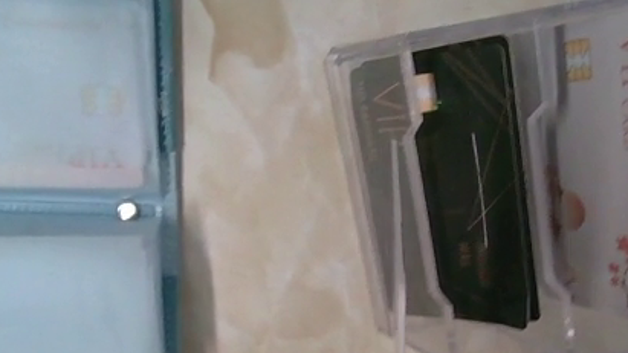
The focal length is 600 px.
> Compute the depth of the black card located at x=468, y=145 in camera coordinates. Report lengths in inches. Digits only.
7.0
